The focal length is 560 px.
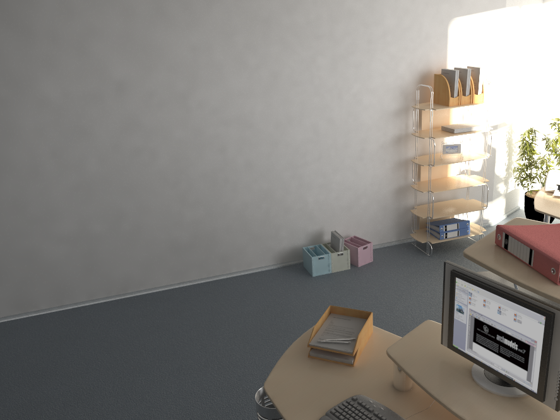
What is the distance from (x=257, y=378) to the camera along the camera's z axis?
369cm

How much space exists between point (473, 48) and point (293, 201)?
7.18 ft

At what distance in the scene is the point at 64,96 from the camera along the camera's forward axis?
169 inches

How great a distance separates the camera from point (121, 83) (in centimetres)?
440

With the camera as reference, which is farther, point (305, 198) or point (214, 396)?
point (305, 198)

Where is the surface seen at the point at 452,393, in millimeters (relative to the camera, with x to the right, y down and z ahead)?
(646, 685, 2086)

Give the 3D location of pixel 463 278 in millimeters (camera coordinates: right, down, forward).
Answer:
(686, 258, 2103)

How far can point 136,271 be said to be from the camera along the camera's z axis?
4.90 m

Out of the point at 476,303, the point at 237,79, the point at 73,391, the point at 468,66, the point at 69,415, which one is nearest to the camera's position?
the point at 476,303

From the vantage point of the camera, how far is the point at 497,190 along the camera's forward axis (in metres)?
5.86

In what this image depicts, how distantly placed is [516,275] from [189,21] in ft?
11.5

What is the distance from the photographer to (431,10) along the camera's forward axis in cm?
499

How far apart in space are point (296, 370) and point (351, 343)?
0.93 ft

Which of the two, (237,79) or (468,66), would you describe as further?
(468,66)

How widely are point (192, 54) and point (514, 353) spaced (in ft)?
11.2

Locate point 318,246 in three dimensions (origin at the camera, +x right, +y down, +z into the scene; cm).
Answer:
(36, 34, 525)

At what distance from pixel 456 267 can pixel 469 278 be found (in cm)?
8

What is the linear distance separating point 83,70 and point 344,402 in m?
3.26

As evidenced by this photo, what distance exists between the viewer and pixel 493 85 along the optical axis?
5409 mm

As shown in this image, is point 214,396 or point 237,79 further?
point 237,79

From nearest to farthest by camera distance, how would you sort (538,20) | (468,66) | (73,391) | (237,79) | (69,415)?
(69,415) → (73,391) → (237,79) → (468,66) → (538,20)

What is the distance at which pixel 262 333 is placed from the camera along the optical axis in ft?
13.8

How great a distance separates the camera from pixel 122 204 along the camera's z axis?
4.69 meters
